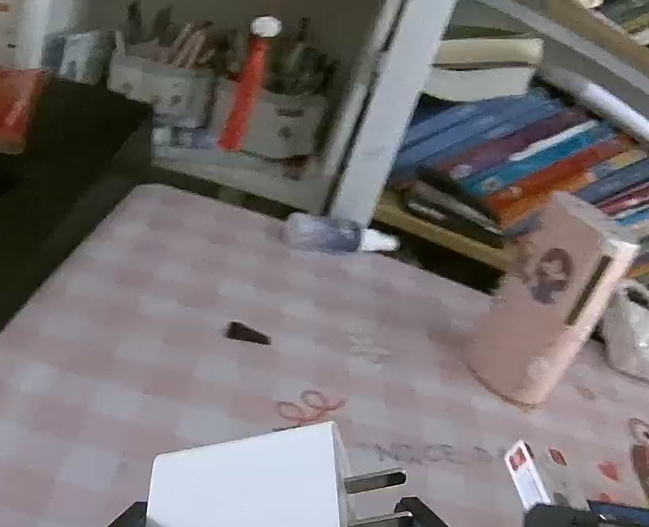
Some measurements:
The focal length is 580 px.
Please tell me the depth of the white plug charger located at (251, 524) as seen from the camera.
Roughly 11.5 cm.

Estimate depth: the pink checked tablecloth located at (162, 332).
The camera is 38.4 cm from the pink checked tablecloth located at (162, 332).

how far is it the pink checked tablecloth located at (162, 332) to the white plug charger located at (251, 524)
Approximately 28.6 cm.

please estimate depth for the surface at (595, 77)
Roughly 67.3 cm from the viewpoint.

Compare the depth of the surface at (571, 137) and the surface at (396, 68); which is closer to the camera?
The surface at (396, 68), I think.

Quick sanity check: the surface at (109, 457) more than 61 cm out from the camera? Yes or no?
No.

